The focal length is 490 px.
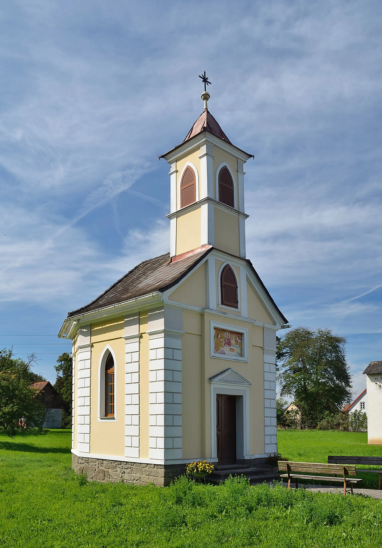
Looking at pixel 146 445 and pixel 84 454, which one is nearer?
pixel 146 445

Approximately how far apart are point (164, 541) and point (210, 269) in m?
9.20

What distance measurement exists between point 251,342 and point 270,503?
7522mm

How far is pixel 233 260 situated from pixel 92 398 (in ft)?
22.3

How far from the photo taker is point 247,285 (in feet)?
58.3

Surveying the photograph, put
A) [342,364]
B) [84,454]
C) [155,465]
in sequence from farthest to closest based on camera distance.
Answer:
[342,364]
[84,454]
[155,465]

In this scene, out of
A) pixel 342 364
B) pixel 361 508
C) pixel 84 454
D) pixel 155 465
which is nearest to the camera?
pixel 361 508

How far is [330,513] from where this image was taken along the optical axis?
8891mm

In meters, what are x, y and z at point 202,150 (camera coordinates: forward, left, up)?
(17.25, -0.40, 4.35)

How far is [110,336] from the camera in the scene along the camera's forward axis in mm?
16344

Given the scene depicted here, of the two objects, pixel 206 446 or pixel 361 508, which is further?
pixel 206 446

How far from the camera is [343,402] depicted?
2013 inches

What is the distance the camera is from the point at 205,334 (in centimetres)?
1532

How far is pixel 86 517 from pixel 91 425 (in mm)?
6864

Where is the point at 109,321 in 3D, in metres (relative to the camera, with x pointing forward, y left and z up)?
(16.47, 2.74, -1.61)

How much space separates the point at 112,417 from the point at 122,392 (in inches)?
42.3

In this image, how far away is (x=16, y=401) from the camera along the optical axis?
2955 centimetres

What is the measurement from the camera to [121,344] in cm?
1578

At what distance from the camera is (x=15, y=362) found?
33.5 meters

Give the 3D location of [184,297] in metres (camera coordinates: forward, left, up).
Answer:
(15.05, 0.21, -0.72)

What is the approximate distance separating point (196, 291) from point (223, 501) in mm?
6773

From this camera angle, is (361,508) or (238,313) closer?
(361,508)

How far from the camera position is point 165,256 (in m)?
19.5
